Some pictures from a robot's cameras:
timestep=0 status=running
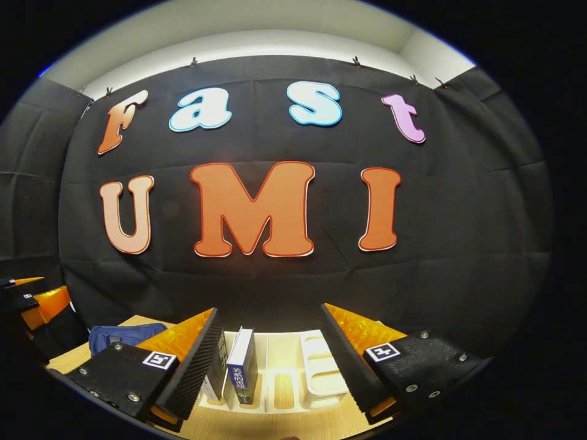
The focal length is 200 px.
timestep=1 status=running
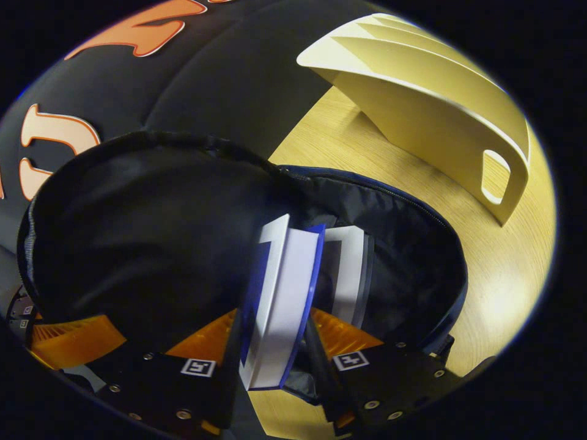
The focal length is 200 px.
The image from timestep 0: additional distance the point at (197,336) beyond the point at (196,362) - 2.2 centimeters.
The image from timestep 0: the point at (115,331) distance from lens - 31.6 centimeters.
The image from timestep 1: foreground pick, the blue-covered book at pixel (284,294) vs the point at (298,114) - The blue-covered book at pixel (284,294).
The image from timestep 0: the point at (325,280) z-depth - 59.8 centimeters.
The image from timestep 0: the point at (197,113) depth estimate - 50.3 centimeters.
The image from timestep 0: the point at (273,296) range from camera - 58.7 centimeters.
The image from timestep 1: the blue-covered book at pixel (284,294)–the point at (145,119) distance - 37.8 centimeters.
